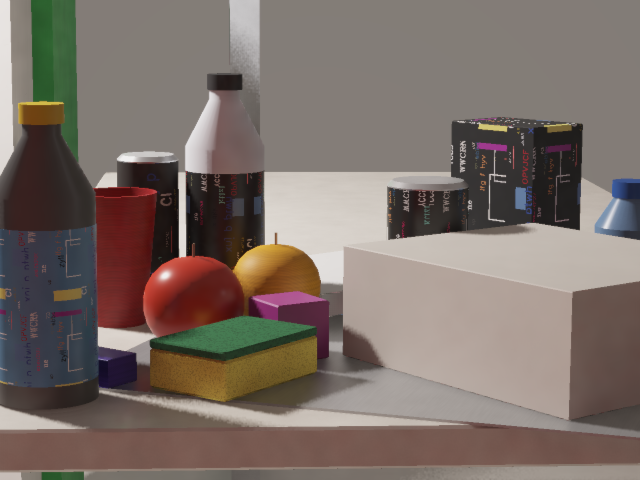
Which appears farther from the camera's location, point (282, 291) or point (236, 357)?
point (282, 291)

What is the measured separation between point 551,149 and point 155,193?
338 mm

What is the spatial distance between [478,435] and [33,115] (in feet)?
1.169

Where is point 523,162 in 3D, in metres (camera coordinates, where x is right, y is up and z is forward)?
(0.172, 0.066, 1.384)

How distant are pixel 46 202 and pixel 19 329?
87 millimetres

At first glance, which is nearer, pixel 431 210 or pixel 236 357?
pixel 236 357

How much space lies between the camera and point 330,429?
104.5 cm

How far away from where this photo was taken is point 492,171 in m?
1.410

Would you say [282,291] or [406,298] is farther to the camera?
[282,291]

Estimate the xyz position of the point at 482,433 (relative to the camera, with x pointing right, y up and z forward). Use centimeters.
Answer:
(10.5, -12.5, 105.1)

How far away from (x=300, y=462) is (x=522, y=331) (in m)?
0.171

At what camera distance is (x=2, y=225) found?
1066mm

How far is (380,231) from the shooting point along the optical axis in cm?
187.4

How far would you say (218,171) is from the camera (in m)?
1.366

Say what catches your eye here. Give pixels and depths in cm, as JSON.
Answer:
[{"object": "bottle", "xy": [224, 177], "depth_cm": 136.7}, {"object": "box", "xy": [502, 314], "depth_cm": 109.4}]

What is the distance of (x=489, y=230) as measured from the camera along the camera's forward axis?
1.301 metres

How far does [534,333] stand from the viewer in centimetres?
107.2

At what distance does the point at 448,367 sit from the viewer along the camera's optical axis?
1143 mm
